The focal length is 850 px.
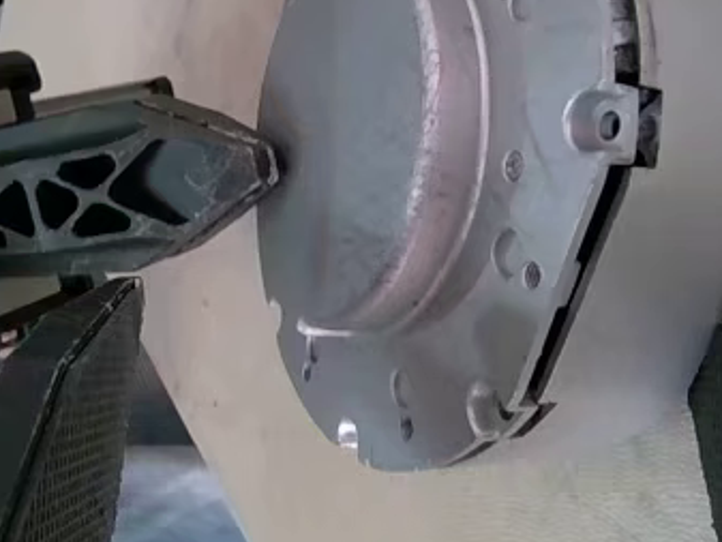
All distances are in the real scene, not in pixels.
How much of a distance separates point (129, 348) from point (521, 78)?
51 millimetres

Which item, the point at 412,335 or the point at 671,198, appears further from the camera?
the point at 412,335

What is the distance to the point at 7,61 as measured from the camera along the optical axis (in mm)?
156

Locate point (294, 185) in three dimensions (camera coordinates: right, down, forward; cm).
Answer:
(-1.0, -1.3, 13.1)

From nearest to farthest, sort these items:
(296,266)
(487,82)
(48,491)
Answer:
(48,491) < (487,82) < (296,266)

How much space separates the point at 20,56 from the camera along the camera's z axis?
0.158 m

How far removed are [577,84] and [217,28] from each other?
0.585ft

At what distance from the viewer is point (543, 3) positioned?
81mm

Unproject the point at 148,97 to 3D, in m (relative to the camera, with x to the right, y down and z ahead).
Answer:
(-0.033, -0.027, 0.129)

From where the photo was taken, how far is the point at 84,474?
3.11 inches

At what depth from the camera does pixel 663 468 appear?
11.6cm

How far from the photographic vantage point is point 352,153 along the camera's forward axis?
0.110 meters

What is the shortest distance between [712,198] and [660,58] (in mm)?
15

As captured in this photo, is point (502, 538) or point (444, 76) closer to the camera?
point (444, 76)

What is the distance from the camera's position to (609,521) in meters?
0.123

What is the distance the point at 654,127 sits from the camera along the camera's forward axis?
0.249ft

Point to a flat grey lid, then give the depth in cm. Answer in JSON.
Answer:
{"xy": [446, 123], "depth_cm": 9.0}
